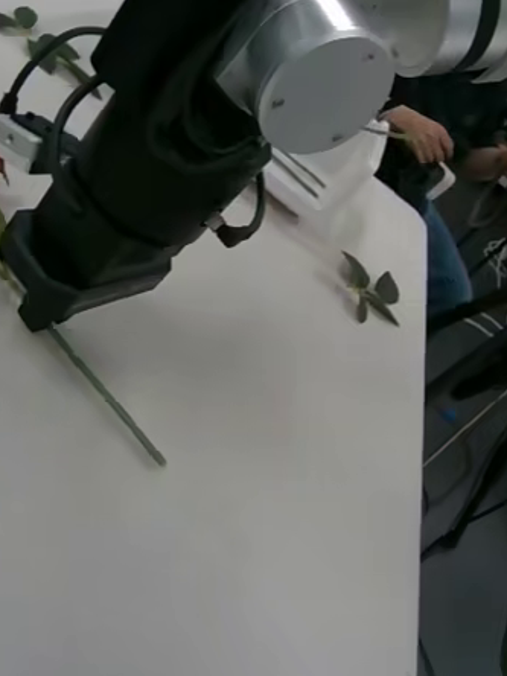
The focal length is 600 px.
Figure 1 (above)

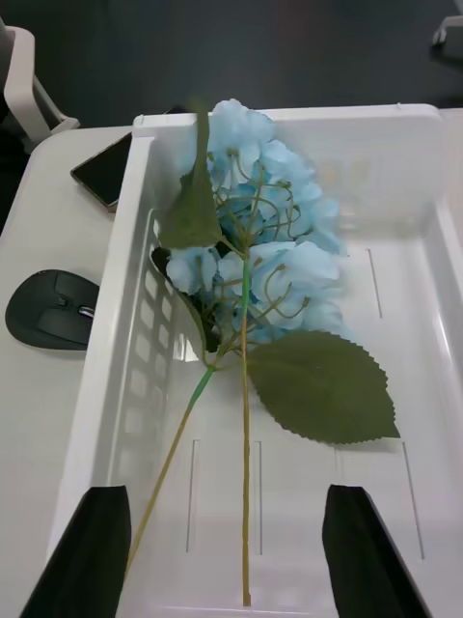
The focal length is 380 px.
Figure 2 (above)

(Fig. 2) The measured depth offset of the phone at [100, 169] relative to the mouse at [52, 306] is 108 mm.
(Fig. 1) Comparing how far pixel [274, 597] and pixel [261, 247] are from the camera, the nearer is pixel [274, 597].
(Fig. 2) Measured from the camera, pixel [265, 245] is 273 mm away.
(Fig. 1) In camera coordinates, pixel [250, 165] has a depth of 302 mm.
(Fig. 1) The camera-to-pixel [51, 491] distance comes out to 347 mm.
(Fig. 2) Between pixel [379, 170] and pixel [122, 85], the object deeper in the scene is pixel [122, 85].
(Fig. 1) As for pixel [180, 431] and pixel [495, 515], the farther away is pixel [495, 515].
